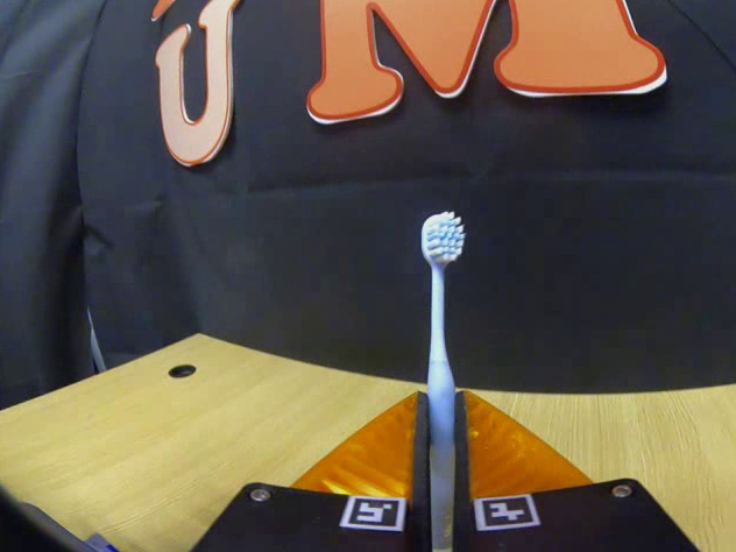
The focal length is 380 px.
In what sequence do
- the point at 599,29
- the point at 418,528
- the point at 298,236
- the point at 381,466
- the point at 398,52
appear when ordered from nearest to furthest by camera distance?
1. the point at 418,528
2. the point at 381,466
3. the point at 599,29
4. the point at 398,52
5. the point at 298,236

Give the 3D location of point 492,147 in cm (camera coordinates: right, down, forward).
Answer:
(11.3, -13.8, 32.7)

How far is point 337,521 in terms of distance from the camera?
0.065 m

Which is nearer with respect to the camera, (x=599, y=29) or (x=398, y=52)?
(x=599, y=29)

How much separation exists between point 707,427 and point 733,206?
0.257 meters

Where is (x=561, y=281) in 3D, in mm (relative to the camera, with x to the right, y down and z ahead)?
(193, 7, 349)

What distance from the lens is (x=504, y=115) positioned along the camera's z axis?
12.10 inches

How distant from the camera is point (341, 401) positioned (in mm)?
466

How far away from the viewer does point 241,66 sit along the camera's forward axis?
1.349ft

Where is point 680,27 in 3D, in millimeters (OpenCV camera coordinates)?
(267, -256, 183)

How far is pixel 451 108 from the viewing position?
327 millimetres

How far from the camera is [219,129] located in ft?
1.535

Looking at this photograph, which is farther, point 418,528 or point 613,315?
point 613,315

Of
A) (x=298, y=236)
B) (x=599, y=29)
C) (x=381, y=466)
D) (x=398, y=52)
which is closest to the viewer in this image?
(x=381, y=466)

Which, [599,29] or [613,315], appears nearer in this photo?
[599,29]

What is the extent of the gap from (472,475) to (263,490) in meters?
0.053

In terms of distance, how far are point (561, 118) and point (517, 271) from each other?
7.01 inches

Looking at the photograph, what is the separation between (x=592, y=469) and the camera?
25.6cm

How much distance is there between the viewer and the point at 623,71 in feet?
0.761

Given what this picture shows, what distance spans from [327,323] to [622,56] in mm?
492

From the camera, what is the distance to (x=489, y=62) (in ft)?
0.940

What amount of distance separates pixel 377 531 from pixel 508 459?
0.159 ft

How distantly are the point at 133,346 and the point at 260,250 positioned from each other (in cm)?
40.6
